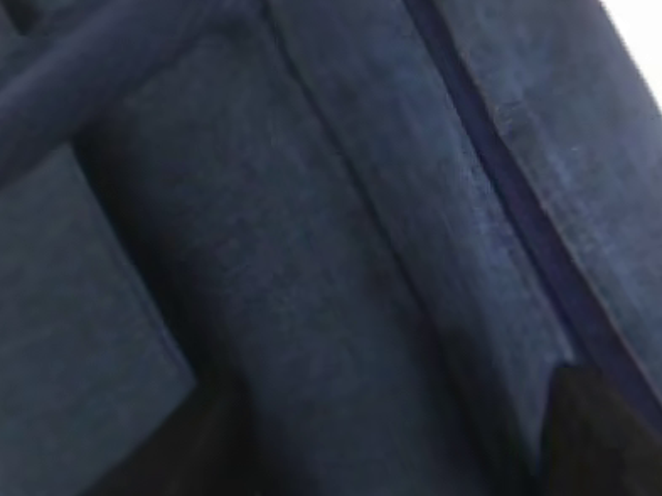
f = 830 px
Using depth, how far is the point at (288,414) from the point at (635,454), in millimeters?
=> ~49 millimeters
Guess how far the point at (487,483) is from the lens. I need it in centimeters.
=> Roughly 11.1 centimeters from the viewpoint.
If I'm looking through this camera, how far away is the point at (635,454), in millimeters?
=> I'd say 89 millimeters.
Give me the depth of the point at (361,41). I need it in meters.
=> About 0.112 meters from the camera.
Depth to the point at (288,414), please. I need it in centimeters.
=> The depth is 11.9 centimeters.
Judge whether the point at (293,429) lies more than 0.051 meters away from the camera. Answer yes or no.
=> yes
